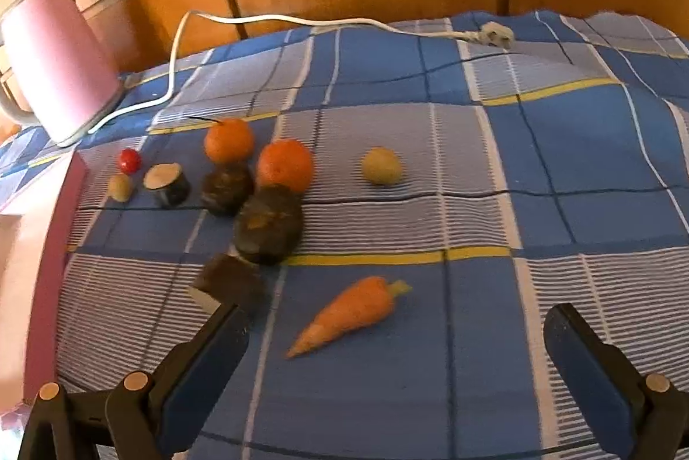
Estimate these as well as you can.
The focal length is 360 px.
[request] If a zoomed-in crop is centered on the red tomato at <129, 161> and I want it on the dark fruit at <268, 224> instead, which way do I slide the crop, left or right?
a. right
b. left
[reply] a
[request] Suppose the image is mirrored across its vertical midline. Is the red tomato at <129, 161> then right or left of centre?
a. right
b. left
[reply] a
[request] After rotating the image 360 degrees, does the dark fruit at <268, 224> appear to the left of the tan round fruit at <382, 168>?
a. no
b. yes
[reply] b
